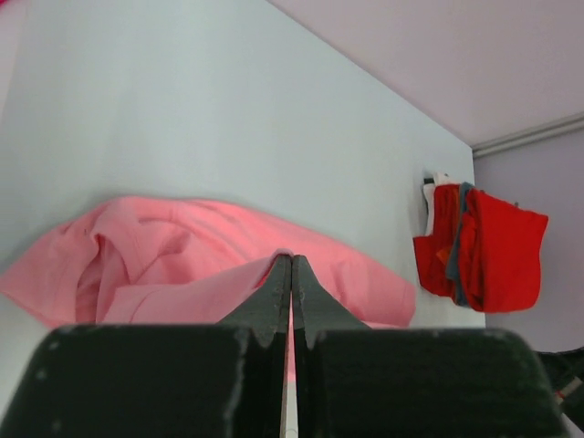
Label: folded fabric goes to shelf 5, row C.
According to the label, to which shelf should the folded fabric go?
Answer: The folded fabric should go to shelf 5.
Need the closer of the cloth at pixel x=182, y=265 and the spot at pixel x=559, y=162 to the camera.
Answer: From the camera's viewpoint, the closer of the cloth at pixel x=182, y=265 and the spot at pixel x=559, y=162 is the cloth at pixel x=182, y=265.
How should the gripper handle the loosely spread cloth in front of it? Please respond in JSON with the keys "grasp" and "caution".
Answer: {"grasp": "pinch one edge or corner gently", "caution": "lift slowly to avoid bunching the fabric"}
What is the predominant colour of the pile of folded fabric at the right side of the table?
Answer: Red
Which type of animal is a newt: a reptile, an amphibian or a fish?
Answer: An amphibian
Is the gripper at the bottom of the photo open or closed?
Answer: The gripper is closed.
